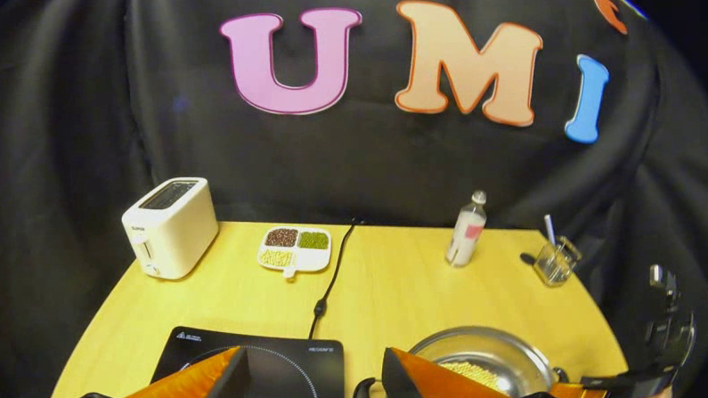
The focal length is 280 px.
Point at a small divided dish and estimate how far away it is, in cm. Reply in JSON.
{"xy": [293, 247], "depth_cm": 63.9}
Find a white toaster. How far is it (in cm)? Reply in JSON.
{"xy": [170, 217], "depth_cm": 49.0}
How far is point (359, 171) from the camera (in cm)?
64.7
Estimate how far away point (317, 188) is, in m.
0.69
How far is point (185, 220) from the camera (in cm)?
54.3
